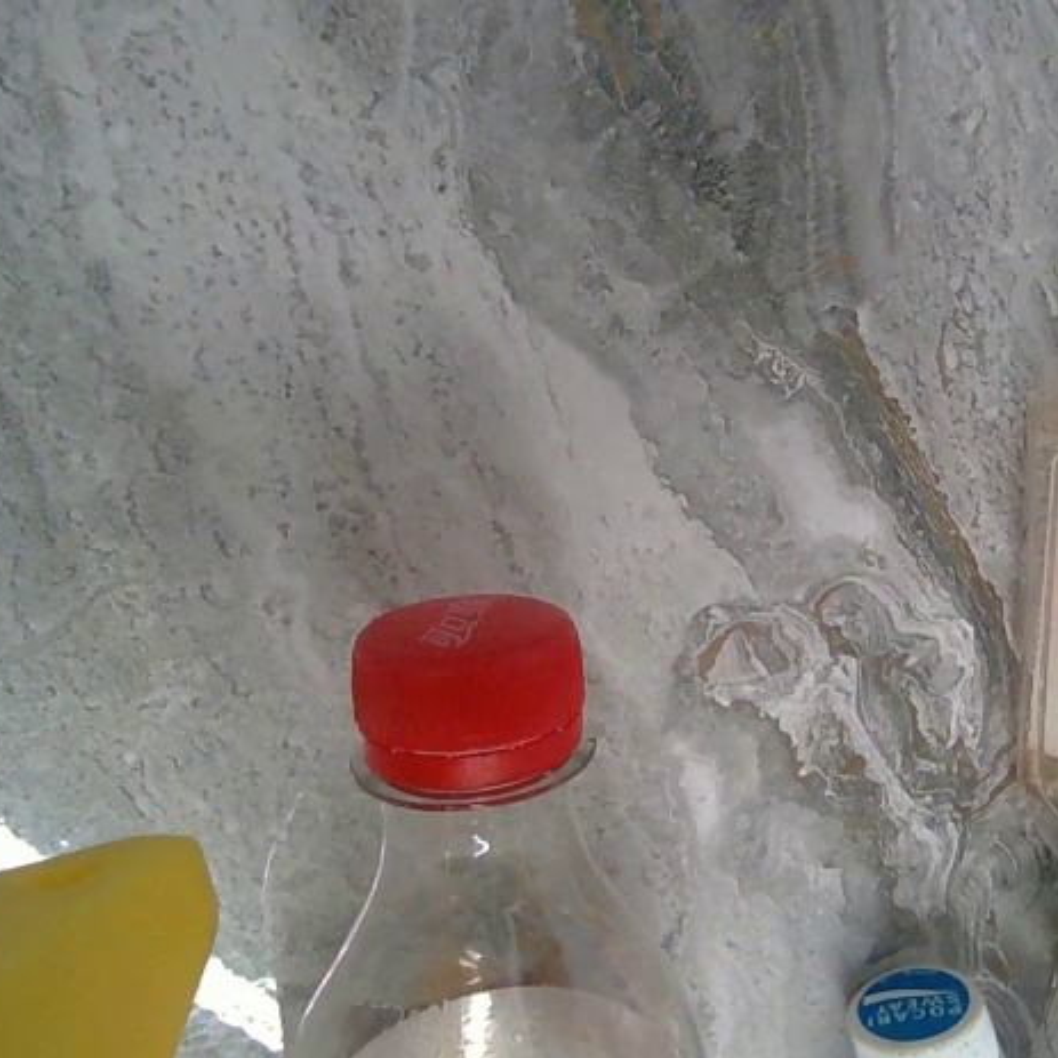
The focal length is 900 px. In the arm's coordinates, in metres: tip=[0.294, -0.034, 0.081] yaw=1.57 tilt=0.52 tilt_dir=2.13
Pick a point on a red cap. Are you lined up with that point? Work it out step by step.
Red cap: at (469, 688)
Going straight down, the gripper lands at: (564, 793)
Gap right in the image: about -0.012 m
Gap up in the image: about 0.016 m
Image right, in the arm's axes = (cos(yaw), sin(yaw)) = (cos(1.57), sin(1.57)) = (0.001, 1.000)
Image up, in the arm's axes = (-sin(yaw), cos(yaw)) = (-1.000, 0.001)
Move = gap right * image right + gap up * image up = -0.012 * (0.001, 1.000) + 0.016 * (-1.000, 0.001) = (-0.016, -0.012) m
Goal = tip + move = (0.294, -0.034) + (-0.016, -0.012) = (0.278, -0.046) m
Distance to move = sqrt((-0.016)^2 + (-0.012)^2) = 0.02000 m
Lined up (within 0.02 m)? 0.02000 >= 0.02, so no
